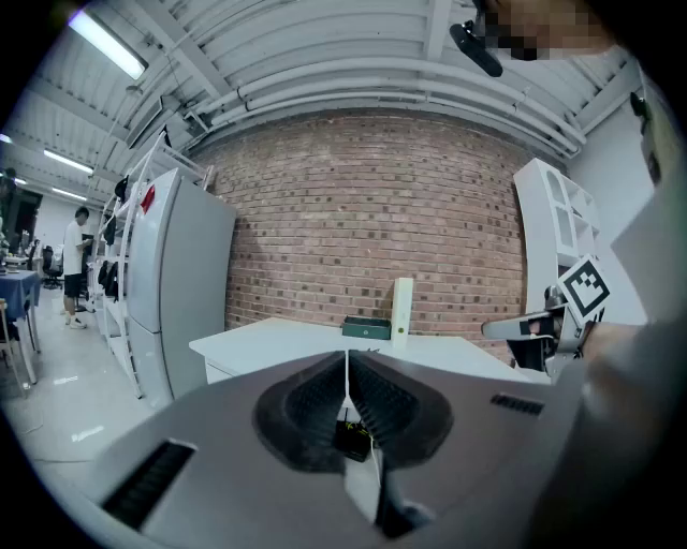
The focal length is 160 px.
1. Hey, which is nearer the camera, the spot at pixel (333, 273) or the spot at pixel (250, 154)?
Pretty sure it's the spot at pixel (333, 273).
2. How big is the depth gap between the spot at pixel (426, 254) and the spot at pixel (329, 397) (cm)?
Depth difference is 84.8 cm.
3. Work out whether the spot at pixel (252, 260) or the spot at pixel (239, 361) is the more distant one.
The spot at pixel (252, 260) is further away.
4. what is distance of the spot at pixel (235, 340) to the camera
(in cm)
The spot at pixel (235, 340) sits about 57.2 cm away.
5. Please compute the straight-line distance between the spot at pixel (426, 254) and the spot at pixel (250, 154). (in cm)
It comes to 168.4 cm.
6. Next, the distance between the spot at pixel (235, 340) and the spot at pixel (333, 273). (in cm)
Looks like 63.5 cm.
